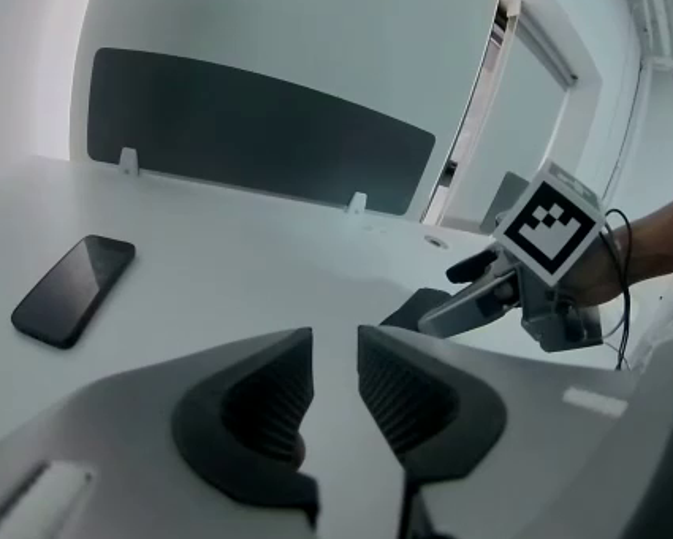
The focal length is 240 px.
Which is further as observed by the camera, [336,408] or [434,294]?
[434,294]

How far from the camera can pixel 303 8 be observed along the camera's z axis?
37.6 cm

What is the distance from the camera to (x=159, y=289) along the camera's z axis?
0.741ft

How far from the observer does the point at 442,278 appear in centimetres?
44.5

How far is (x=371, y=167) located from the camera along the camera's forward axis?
0.52m

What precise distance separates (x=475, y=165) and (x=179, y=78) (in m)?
1.15

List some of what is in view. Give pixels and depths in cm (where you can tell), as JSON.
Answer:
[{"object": "dark glasses case", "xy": [410, 309]}, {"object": "black phone", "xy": [72, 287]}, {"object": "white desk", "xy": [230, 267], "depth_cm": 29.4}]

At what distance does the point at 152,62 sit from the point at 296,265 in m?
0.47

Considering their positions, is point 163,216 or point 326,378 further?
point 163,216

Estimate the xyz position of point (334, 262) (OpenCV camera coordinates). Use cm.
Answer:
(-0.3, -1.1, 38.2)

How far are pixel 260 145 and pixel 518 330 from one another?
60.5 centimetres

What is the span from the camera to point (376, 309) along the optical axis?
0.32 meters

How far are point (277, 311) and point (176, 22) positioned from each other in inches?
27.59

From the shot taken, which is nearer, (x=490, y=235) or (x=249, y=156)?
(x=249, y=156)

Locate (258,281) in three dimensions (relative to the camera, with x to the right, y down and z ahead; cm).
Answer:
(-9.6, 1.7, 29.2)

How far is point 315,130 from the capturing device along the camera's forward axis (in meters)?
0.44

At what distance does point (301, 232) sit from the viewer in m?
0.43

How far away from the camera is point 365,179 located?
1.778 ft
